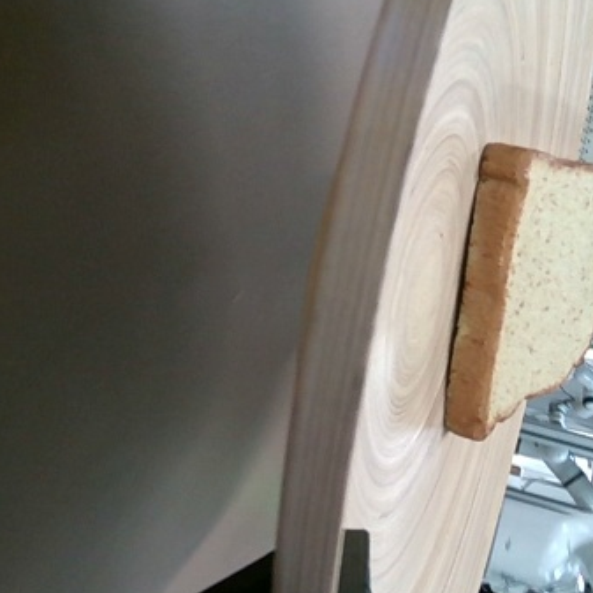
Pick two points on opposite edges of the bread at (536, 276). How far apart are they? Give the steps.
Physical size ≈ 9.6 cm
Edge pixels: (517, 404), (555, 159)
Apparent size = √((555 − 517)² + (404 − 159)²) = 248 px
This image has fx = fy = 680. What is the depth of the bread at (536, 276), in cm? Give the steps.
Depth = focal length × physical size ÷ apparent size = 680 × 9.6 ÷ 248 = 26.3 cm
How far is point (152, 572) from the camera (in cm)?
29.5
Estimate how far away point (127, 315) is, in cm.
24.0
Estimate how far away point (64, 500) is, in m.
0.225
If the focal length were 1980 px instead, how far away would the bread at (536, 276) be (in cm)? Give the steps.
Depth = focal length × physical size ÷ apparent size = 1980 × 9.6 ÷ 248 = 76.6 cm
